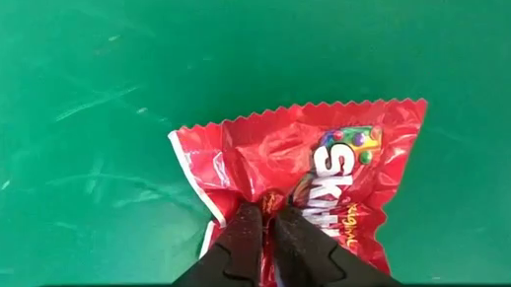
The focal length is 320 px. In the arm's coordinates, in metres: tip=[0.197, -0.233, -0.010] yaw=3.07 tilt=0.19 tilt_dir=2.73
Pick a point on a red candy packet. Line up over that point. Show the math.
Red candy packet: at (299, 174)
Where the gripper would land: (267, 217)
Offset right in the image ≈ 0.005 m
Offset up in the image ≈ 0.021 m
Image right, in the arm's axes = (cos(yaw), sin(yaw)) = (cos(3.07), sin(3.07)) = (-0.997, 0.072)
Image up, in the arm's axes = (-sin(yaw), cos(yaw)) = (-0.072, -0.997)
Move = offset right · image right + offset up · image up = 0.005 · (-0.997, 0.072) + 0.021 · (-0.072, -0.997) = (-0.006, -0.021) m
New position = tip + move = (0.197, -0.233) + (-0.006, -0.021) = (0.191, -0.254) m
Length of the move = √((-0.006)² + (-0.021)²) = 0.022 m
Lined up before moving (within 0.02 m)? 0.022 ≥ 0.02, so no
